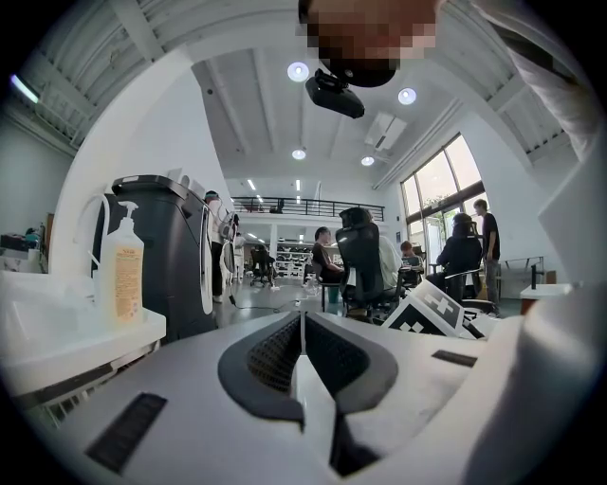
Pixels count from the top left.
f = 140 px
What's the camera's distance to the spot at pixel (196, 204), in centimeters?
Somewhere near 72.9 cm.

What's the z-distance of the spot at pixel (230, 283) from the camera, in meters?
It's roughly 3.277 m from the lens.

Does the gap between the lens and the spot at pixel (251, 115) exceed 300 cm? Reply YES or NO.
YES

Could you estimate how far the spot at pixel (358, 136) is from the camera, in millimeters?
Somewhere near 4861 mm.

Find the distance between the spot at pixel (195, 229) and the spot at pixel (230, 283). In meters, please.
My estimate is 2.993 m.

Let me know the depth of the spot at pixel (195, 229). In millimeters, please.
Looks like 746 mm.

